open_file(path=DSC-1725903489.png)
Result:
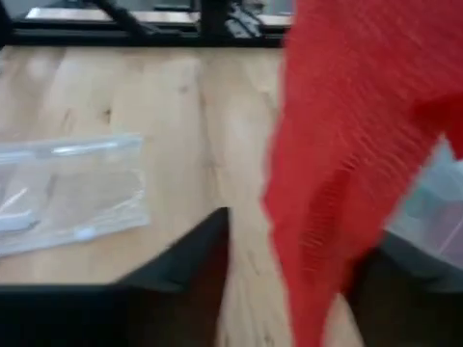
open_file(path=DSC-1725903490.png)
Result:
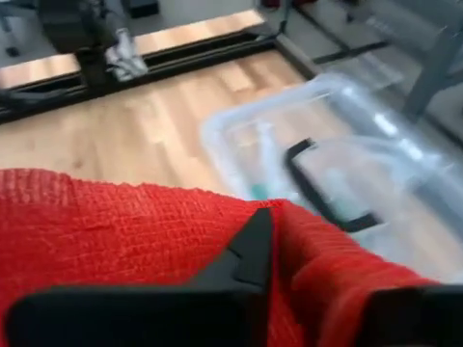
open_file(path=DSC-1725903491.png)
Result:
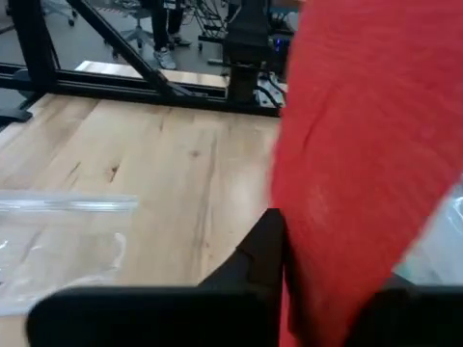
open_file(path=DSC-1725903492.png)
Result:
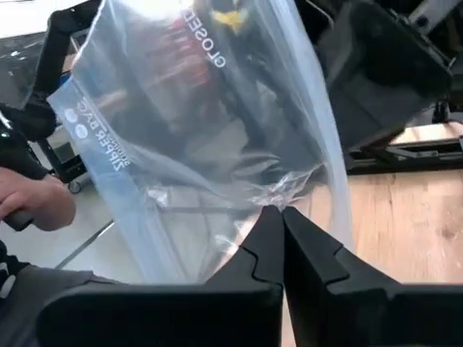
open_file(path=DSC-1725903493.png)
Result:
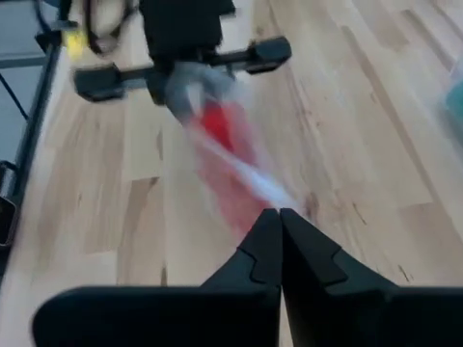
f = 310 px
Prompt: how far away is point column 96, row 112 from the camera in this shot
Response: About 387 mm.

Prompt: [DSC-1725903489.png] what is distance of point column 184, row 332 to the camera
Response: About 58 mm.

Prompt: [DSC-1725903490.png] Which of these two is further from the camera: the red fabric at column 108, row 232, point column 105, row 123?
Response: Point column 105, row 123.

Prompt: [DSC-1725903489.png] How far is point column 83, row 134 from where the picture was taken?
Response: About 397 mm.

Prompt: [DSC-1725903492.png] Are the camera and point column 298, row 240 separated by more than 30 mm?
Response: Yes.

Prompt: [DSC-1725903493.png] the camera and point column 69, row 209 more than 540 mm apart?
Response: No.

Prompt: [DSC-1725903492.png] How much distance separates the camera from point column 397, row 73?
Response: About 136 mm.

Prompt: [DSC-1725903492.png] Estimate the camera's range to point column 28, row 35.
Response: About 3041 mm.

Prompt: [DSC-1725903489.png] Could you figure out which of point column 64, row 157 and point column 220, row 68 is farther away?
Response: Point column 220, row 68.

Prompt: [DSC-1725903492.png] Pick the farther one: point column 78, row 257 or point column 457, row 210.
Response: Point column 78, row 257.

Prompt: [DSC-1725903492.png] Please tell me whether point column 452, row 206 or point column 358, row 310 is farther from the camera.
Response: Point column 452, row 206.

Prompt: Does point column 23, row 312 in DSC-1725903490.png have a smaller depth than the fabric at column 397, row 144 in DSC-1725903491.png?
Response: Yes.

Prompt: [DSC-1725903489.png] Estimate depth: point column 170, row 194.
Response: About 333 mm.

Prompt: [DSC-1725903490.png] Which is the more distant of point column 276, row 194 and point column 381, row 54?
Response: Point column 381, row 54.

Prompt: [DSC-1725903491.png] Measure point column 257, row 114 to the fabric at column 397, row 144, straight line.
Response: About 558 mm.

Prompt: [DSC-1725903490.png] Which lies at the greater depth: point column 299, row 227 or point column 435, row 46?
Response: Point column 435, row 46.

